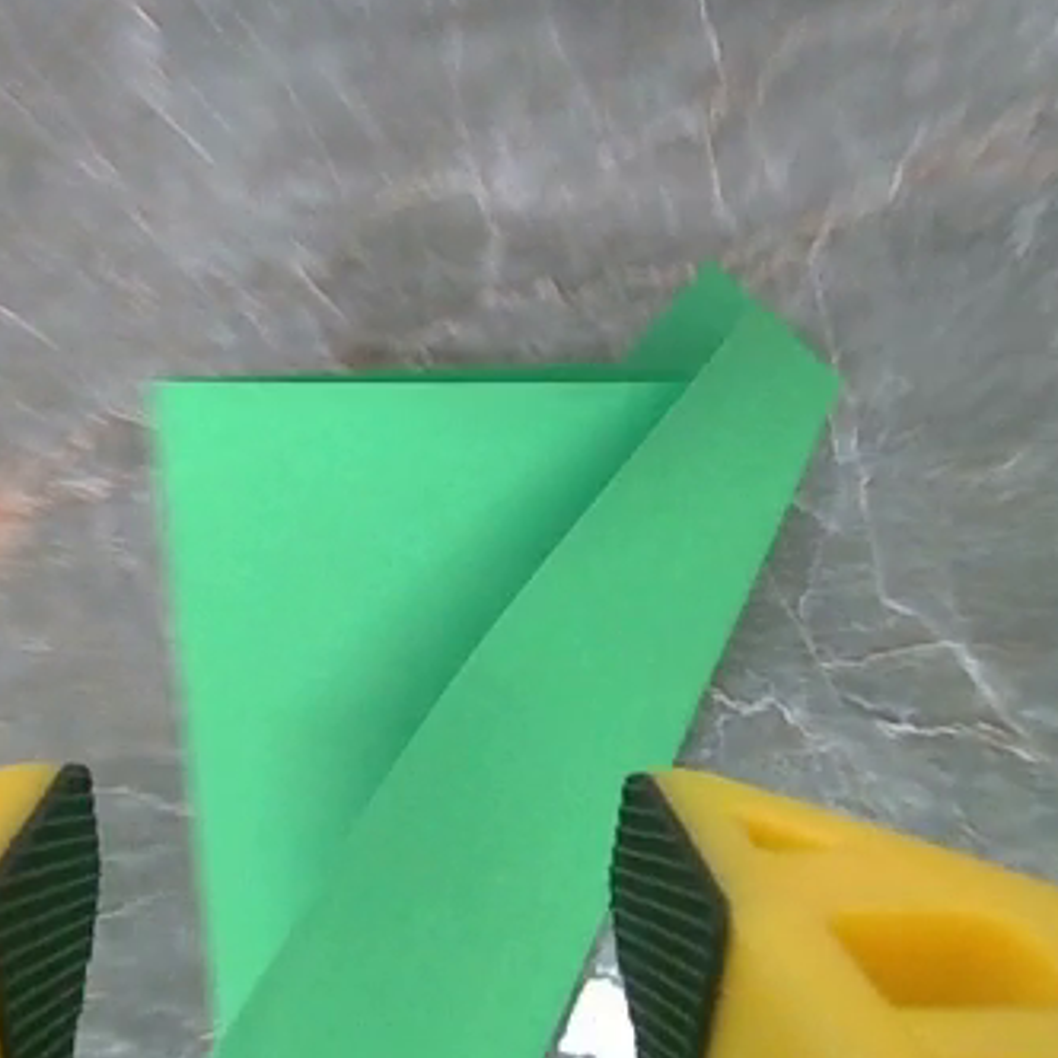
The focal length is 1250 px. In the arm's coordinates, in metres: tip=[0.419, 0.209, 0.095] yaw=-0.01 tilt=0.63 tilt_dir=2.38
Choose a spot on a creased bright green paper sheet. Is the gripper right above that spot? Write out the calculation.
Creased bright green paper sheet: at (457, 587)
Where the gripper would land: (541, 680)
Offset right in the image ≈ -0.013 m
Offset up in the image ≈ 0.006 m
Image right, in the arm's axes = (cos(yaw), sin(yaw)) = (cos(-0.01), sin(-0.01)) = (1.000, -0.010)
Image up, in the arm's axes = (-sin(yaw), cos(yaw)) = (0.010, 1.000)
Move = offset right × image right + offset up × image up = -0.013 × (1.000, -0.010) + 0.006 × (0.010, 1.000) = (-0.013, 0.006) m
Target = tip + move = (0.419, 0.209) + (-0.013, 0.006) = (0.406, 0.215) m
Length of the move = √((-0.013)² + 0.006²) = 0.014 m
Lined up (within 0.02 m)? 0.014 < 0.02, so yes
